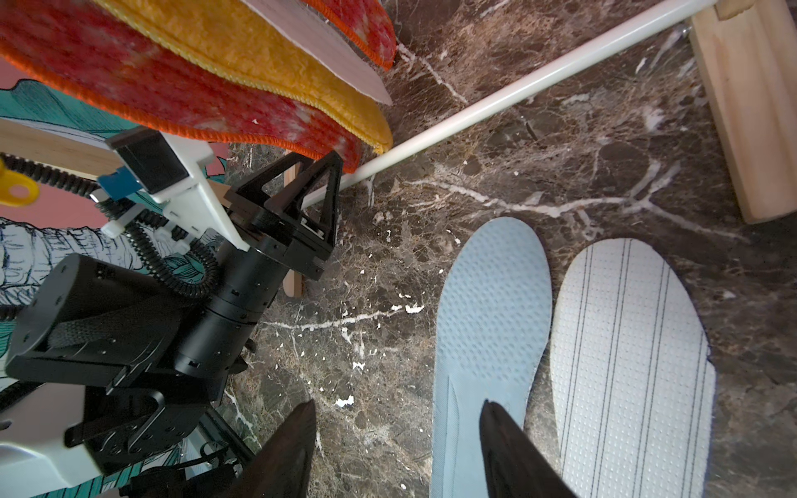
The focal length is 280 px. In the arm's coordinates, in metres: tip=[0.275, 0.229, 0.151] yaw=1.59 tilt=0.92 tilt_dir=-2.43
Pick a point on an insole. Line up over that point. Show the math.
Insole: pixel (494, 312)
Spot straight below the gripper: (518, 366)
Offset right in the picture ≈ -0.016 m
Offset up in the picture ≈ 0.035 m
Picture right, in the arm's axes = (cos(yaw), sin(yaw)) = (cos(1.59), sin(1.59)) = (-0.019, 1.000)
Picture up, in the arm's axes = (-sin(yaw), cos(yaw)) = (-1.000, -0.019)
Move = offset right × picture right + offset up × picture up = -0.016 × (-0.019, 1.000) + 0.035 × (-1.000, -0.019) = (-0.035, -0.017) m
Goal = tip + move = (0.275, 0.229) + (-0.035, -0.017) = (0.240, 0.212) m
Length of the move = √((-0.035)² + (-0.017)²) = 0.039 m
Lined up before the move (within 0.02 m)? 0.039 ≥ 0.02, so no
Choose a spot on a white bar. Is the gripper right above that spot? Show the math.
White bar: pixel (662, 16)
Spot straight below the gripper: (518, 366)
Offset right in the picture ≈ 0.097 m
Offset up in the picture ≈ 0.184 m
Picture right, in the arm's axes = (cos(yaw), sin(yaw)) = (cos(1.59), sin(1.59)) = (-0.019, 1.000)
Picture up, in the arm's axes = (-sin(yaw), cos(yaw)) = (-1.000, -0.019)
Move = offset right × picture right + offset up × picture up = 0.097 × (-0.019, 1.000) + 0.184 × (-1.000, -0.019) = (-0.186, 0.094) m
Goal = tip + move = (0.275, 0.229) + (-0.186, 0.094) = (0.089, 0.323) m
Length of the move = √((-0.186)² + 0.094²) = 0.208 m
Lined up (within 0.02 m)? 0.208 ≥ 0.02, so no
